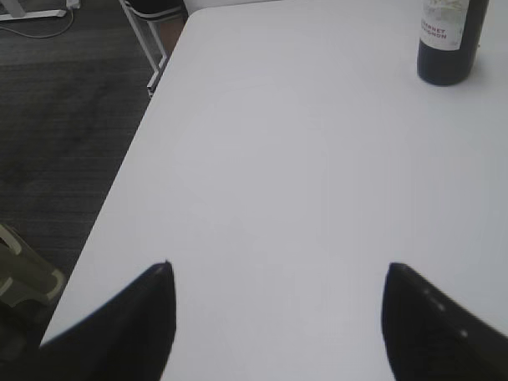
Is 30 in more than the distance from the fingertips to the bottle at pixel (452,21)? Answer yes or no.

yes

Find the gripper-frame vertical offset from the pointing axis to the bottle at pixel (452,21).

3.2 in up

